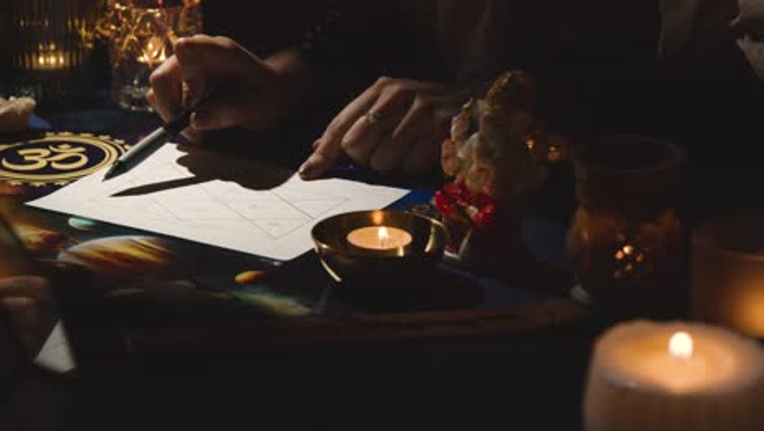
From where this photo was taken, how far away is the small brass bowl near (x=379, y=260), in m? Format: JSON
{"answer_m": 0.876}
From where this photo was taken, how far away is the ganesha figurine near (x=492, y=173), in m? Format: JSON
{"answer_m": 0.907}
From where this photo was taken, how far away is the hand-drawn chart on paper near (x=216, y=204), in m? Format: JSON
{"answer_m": 1.059}
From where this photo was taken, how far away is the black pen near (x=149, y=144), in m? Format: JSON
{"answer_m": 1.160}
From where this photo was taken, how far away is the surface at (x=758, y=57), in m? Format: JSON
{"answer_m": 1.163}
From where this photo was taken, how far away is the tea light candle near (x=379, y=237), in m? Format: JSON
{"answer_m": 0.912}
